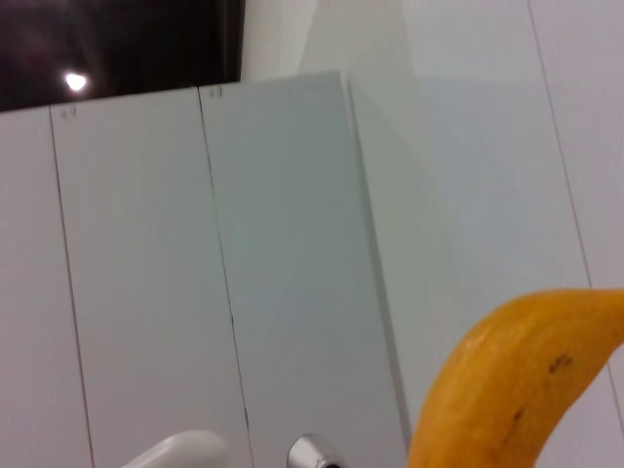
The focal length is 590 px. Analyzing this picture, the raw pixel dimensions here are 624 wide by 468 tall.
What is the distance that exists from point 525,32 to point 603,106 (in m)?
0.157

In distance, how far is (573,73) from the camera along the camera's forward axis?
0.585 m

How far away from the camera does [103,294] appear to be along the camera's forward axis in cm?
142.9

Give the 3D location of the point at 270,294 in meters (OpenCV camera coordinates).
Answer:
(-0.116, 0.143, 1.424)

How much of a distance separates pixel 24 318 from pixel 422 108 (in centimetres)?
106.2

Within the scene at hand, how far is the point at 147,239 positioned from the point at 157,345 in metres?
0.257

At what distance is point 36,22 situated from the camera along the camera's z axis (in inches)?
158.61

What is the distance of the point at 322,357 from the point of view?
4.616 feet

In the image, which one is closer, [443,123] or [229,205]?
[443,123]

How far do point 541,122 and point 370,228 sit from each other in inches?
31.31

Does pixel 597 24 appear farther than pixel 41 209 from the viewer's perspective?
No

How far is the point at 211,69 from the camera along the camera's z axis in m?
4.025

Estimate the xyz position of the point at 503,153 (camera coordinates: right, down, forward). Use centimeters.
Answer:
(23.0, -10.3, 73.8)

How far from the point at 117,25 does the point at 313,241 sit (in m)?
3.260

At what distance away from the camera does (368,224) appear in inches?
56.33

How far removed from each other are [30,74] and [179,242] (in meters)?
3.242

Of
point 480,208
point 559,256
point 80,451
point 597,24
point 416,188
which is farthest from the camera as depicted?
point 80,451

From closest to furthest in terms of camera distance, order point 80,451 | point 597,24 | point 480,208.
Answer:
point 597,24
point 480,208
point 80,451

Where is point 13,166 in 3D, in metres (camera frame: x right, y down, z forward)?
(-0.749, -0.171, 1.463)

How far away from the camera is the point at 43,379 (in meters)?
1.410

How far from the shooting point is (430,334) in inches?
43.64

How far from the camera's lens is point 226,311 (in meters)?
1.422

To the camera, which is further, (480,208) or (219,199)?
(219,199)
